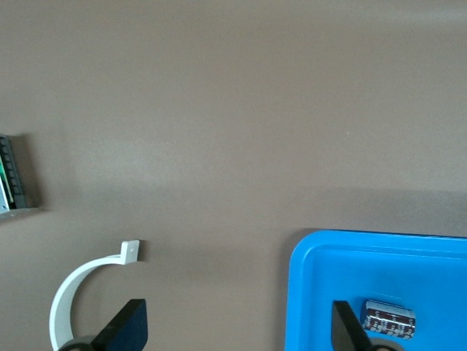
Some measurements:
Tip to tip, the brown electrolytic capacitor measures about 5 cm.
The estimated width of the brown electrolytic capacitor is 3 cm.
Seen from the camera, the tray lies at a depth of 32 cm.
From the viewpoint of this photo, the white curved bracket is 36 cm away.
